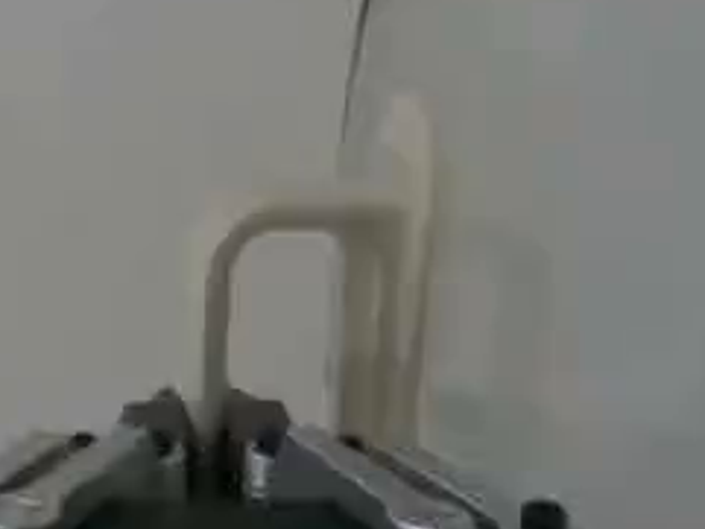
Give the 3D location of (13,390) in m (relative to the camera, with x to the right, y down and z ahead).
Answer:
(-0.208, 0.079, 0.575)

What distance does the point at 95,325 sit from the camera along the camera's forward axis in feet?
1.853

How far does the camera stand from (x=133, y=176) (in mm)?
540

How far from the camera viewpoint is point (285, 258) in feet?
1.834

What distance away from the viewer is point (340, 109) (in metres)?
0.537

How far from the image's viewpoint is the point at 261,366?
1.898 ft

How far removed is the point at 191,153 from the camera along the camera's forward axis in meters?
0.538

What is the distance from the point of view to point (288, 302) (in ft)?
1.859

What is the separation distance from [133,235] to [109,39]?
11.4 cm

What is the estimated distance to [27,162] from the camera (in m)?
0.533

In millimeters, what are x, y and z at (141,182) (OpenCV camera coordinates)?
(-120, -46, 541)

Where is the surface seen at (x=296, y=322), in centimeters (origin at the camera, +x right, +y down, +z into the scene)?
(-3.4, 3.3, 57.1)

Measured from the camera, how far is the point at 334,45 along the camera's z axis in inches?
20.70
